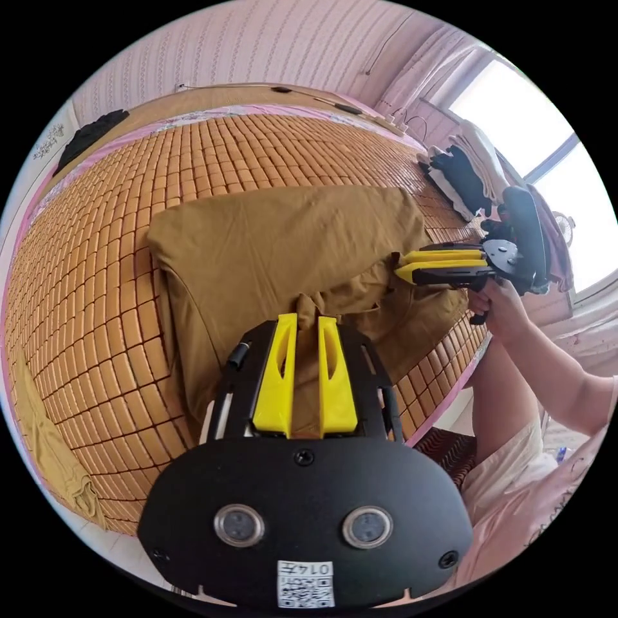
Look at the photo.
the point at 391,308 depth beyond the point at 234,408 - 0.164 metres
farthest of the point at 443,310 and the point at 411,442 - the point at 443,310
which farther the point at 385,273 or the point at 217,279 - the point at 385,273
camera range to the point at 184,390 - 0.135 metres
